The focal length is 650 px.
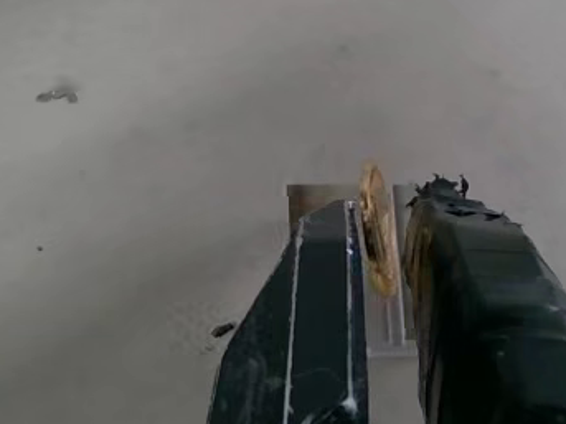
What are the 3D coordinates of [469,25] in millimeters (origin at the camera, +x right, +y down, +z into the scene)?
(46, -46, 155)

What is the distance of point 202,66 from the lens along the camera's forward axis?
14.6 cm

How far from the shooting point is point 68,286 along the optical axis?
0.413ft

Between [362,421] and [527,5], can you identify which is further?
[527,5]

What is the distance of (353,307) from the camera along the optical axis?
7.0 centimetres

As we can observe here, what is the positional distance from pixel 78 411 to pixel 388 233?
0.061 meters

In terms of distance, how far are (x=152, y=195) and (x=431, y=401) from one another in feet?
0.256

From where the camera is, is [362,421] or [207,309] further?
[207,309]

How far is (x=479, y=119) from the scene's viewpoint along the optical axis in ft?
0.475

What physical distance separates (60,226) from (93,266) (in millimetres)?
11

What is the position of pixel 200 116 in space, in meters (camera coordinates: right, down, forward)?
(-0.018, -0.021, 0.141)

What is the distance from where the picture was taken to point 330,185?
0.447 ft

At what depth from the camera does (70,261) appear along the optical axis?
0.128 m

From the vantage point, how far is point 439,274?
76 millimetres

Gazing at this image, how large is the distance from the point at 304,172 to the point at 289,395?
8.0 centimetres

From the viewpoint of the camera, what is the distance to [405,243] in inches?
3.89

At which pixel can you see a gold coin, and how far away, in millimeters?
[373, 223], 106 millimeters
